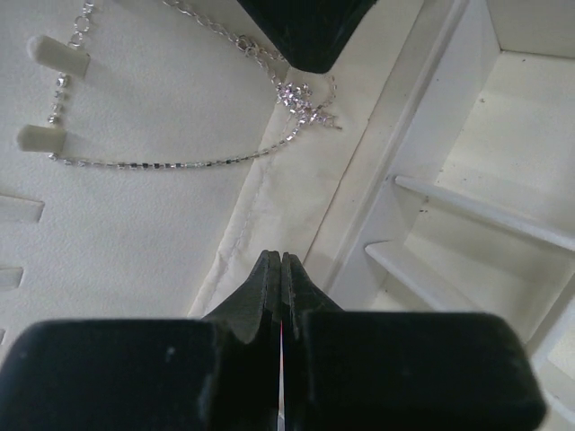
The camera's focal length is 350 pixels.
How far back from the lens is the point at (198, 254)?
Roughly 15.4 cm
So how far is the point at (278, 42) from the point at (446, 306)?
Roughly 12.3 cm
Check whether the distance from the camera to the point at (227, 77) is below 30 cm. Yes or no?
Yes
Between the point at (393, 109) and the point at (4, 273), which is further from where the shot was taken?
The point at (393, 109)
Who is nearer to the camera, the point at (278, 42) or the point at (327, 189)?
The point at (278, 42)
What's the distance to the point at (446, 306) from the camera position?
Roughly 14.9 cm
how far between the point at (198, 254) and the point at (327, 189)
Roughly 6.8 cm
